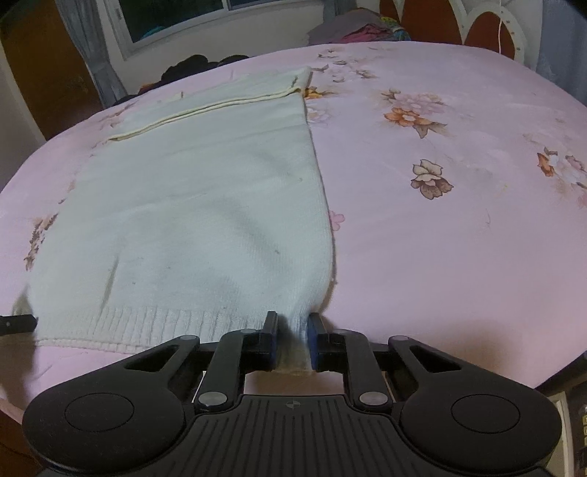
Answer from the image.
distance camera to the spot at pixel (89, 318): 18 cm
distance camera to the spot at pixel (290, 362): 13 cm
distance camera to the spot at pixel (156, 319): 17 cm
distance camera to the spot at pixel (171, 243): 21 cm
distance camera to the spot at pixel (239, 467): 4 cm
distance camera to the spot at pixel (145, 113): 48 cm
